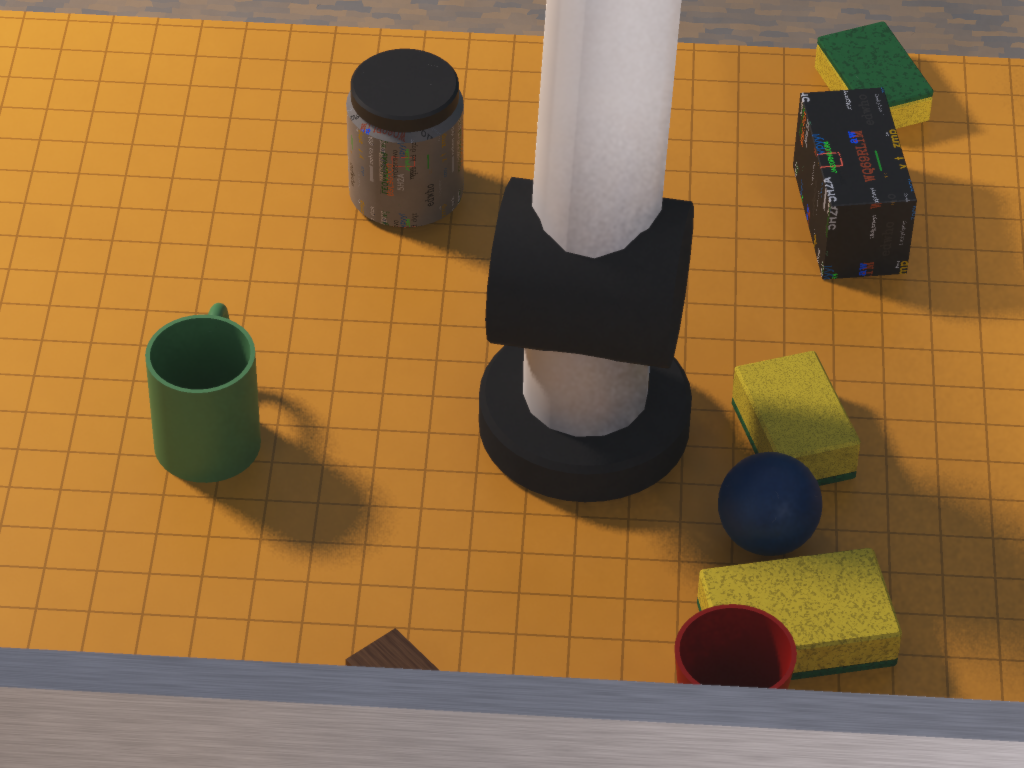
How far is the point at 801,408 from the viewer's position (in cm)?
212.7

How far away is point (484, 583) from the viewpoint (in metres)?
2.067

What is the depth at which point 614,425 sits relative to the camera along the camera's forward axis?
6.916ft

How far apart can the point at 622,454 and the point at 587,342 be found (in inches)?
4.01

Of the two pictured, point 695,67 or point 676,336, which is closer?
point 676,336

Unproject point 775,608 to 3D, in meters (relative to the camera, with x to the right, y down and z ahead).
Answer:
(0.164, 0.139, 2.014)

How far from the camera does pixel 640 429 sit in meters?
2.114

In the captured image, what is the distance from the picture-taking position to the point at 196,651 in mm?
2025

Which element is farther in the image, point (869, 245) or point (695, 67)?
point (695, 67)

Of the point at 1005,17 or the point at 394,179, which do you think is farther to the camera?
the point at 1005,17

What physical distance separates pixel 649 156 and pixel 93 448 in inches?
17.12

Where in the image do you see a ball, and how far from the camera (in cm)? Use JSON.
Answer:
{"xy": [770, 503], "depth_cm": 203.9}

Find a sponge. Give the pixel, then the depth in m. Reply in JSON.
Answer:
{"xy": [797, 415], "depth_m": 2.123}

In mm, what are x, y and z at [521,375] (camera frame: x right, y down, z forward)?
(6, -6, 2146)

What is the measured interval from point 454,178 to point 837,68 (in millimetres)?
308

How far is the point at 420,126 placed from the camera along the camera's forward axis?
7.297 ft

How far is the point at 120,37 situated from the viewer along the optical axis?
2433mm

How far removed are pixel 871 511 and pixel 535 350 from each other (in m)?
0.246

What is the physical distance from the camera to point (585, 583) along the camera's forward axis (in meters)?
2.068
